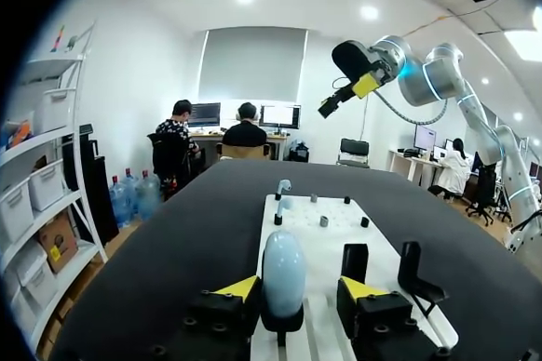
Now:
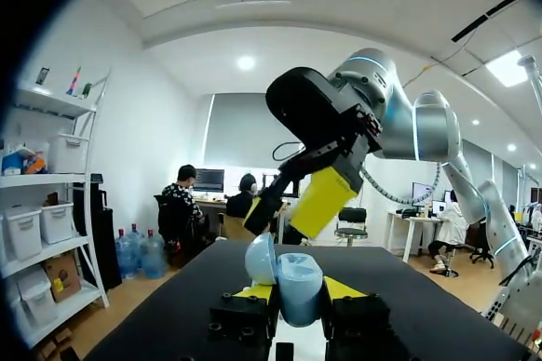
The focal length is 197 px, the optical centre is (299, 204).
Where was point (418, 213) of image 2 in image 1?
[420, 155]
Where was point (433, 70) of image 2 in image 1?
[448, 21]
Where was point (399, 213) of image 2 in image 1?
[400, 152]
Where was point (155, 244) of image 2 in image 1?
[151, 184]
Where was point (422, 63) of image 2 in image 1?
[437, 13]
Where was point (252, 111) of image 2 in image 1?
[250, 44]
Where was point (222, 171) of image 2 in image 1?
[218, 105]
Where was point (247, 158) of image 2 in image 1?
[244, 90]
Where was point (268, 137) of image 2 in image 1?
[267, 69]
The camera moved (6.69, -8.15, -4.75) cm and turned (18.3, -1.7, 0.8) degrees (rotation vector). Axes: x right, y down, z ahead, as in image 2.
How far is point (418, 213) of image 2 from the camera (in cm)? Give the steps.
Match in image 1: (420, 155)
Lens distortion: too large to triangulate
Depth ≈ 228.3 cm
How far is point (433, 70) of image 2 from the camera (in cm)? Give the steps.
Match in image 1: (448, 21)
Lens distortion: too large to triangulate
Depth ≈ 137.0 cm
